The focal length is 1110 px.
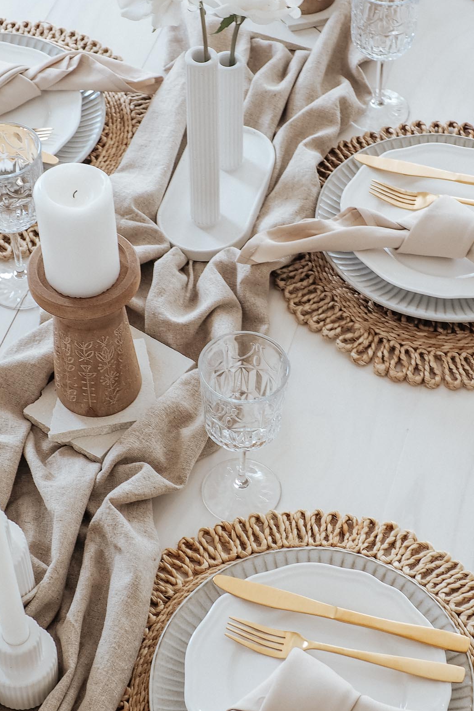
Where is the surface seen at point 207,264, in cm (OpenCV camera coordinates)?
(-3, -10, 115)

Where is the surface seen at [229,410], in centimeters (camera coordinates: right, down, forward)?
(-1, 5, 92)

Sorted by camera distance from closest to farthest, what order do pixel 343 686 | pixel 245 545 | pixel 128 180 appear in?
1. pixel 343 686
2. pixel 245 545
3. pixel 128 180

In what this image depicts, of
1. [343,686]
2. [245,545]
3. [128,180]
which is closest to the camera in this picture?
[343,686]

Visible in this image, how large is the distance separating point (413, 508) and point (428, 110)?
569 mm

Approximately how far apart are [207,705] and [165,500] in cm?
22

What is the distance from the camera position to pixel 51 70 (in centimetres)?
128

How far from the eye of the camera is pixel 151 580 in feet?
2.99

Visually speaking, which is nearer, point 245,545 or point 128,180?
point 245,545

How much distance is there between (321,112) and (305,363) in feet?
1.14

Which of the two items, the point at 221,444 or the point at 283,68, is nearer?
the point at 221,444

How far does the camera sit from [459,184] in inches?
47.5

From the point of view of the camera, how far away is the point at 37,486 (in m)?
0.97

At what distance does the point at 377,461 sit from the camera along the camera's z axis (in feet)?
3.33

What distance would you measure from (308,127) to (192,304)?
0.97 feet

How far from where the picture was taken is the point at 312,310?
1.13 m

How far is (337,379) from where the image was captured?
1.08 meters

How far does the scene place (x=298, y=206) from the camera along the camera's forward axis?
1189 mm

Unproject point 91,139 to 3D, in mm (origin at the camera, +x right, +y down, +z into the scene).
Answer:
(-165, -246, 1266)

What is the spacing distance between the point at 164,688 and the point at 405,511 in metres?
0.27

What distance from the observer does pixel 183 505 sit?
989 millimetres

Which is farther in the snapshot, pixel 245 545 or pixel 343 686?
pixel 245 545

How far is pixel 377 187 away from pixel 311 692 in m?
0.60
